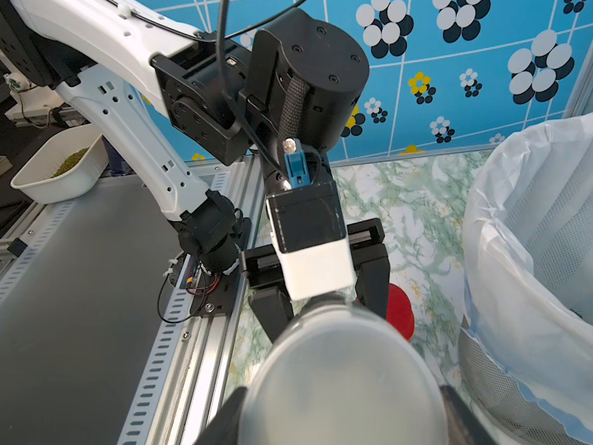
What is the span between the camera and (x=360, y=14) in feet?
1.876

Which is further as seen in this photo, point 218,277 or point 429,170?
point 429,170

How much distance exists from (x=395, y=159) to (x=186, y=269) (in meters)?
0.498

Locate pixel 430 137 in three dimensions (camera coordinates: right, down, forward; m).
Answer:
(0.317, -0.185, 0.716)

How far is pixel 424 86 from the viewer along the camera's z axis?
64.0 centimetres

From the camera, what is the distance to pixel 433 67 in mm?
612

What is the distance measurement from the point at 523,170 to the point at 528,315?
5.38 inches

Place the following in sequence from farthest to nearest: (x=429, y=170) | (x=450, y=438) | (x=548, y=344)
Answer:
(x=429, y=170)
(x=548, y=344)
(x=450, y=438)

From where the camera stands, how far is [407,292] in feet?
1.617

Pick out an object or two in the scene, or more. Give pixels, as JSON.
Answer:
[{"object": "clear jar", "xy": [343, 419]}]

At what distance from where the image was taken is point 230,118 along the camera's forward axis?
0.254 meters

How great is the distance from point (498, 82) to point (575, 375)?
614mm

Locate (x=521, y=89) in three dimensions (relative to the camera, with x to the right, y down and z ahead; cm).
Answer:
(46.9, -25.8, 61.5)

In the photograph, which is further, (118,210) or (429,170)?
(118,210)

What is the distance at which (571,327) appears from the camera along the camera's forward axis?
0.166 metres

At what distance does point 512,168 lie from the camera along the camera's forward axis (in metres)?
0.257

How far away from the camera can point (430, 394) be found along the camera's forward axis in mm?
77

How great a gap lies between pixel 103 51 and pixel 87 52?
0.094ft
